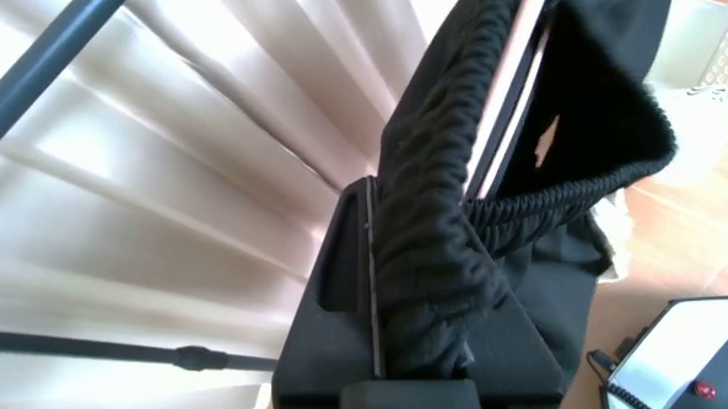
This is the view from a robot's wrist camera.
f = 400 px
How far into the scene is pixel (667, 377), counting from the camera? 83.2 centimeters.
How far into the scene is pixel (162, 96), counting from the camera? 58.8 centimeters.
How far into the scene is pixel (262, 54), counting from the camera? 66.4 centimeters.
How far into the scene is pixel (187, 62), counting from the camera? 58.9 centimeters.
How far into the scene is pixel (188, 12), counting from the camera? 55.3 centimeters.
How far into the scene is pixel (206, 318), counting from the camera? 84.8 centimeters.
